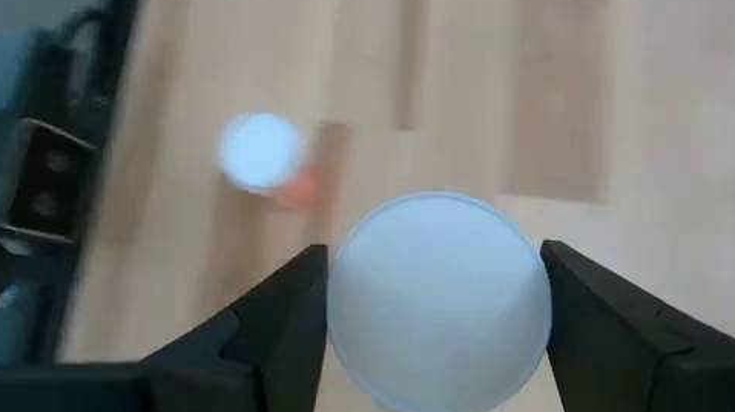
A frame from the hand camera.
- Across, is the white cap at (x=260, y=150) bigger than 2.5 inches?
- No.
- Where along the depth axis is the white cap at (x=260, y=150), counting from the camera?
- 6.6 inches.
